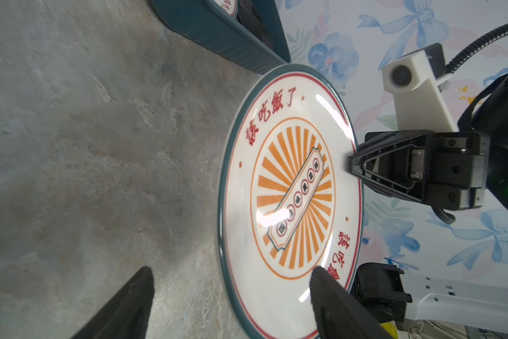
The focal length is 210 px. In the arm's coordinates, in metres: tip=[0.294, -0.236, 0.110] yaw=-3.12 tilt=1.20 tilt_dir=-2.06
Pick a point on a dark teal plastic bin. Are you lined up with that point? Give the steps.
Dark teal plastic bin: pixel (186, 7)
Where the gripper would land, going straight down: (230, 278)
Error right in the image ≈ -0.013 m
Error up in the image ≈ 0.241 m
Image right, in the arm's axes = (cos(yaw), sin(yaw)) = (cos(-3.12), sin(-3.12)) = (-1.000, -0.022)
Image up, in the arm's axes = (-sin(yaw), cos(yaw)) = (0.022, -1.000)
Move = error right · image right + error up · image up = -0.013 · (-1.000, -0.022) + 0.241 · (0.022, -1.000) = (0.018, -0.241) m
Target = tip + move = (0.294, -0.236) + (0.018, -0.241) = (0.312, -0.477) m
Distance to move = √(0.018² + (-0.241)²) = 0.242 m
Lined up (within 0.02 m)? 0.242 ≥ 0.02, so no
